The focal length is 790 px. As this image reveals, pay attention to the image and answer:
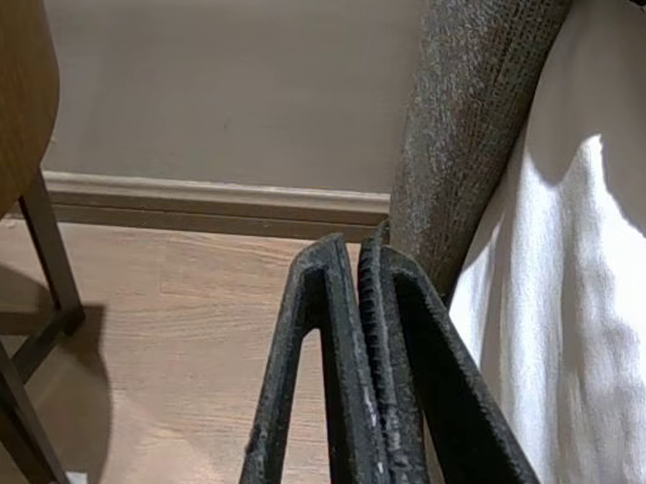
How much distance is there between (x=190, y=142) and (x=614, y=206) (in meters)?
0.698

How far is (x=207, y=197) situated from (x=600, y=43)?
2.406ft

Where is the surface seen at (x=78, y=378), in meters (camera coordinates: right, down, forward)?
(-0.305, 0.171, 0.958)

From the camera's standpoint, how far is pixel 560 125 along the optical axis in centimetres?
38.2

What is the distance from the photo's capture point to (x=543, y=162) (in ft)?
1.292

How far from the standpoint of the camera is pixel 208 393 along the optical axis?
95.3cm

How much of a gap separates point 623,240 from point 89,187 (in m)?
0.843

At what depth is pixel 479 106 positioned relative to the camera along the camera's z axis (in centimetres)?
44.6

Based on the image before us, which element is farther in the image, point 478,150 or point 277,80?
point 277,80

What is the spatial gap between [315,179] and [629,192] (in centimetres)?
67.9

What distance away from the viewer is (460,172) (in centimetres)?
49.9

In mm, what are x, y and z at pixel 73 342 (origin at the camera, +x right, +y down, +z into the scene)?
(-322, 130, 991)

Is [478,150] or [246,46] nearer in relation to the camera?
[478,150]

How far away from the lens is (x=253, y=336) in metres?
1.008

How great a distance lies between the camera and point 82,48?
84.0 cm

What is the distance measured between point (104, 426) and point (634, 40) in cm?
76.5

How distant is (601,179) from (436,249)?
0.857 ft

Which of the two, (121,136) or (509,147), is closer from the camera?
(509,147)

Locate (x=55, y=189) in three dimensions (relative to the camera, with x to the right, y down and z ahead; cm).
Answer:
(-36.0, -7.0, 104.0)

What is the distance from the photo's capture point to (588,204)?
334 millimetres

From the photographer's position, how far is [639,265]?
0.291 m
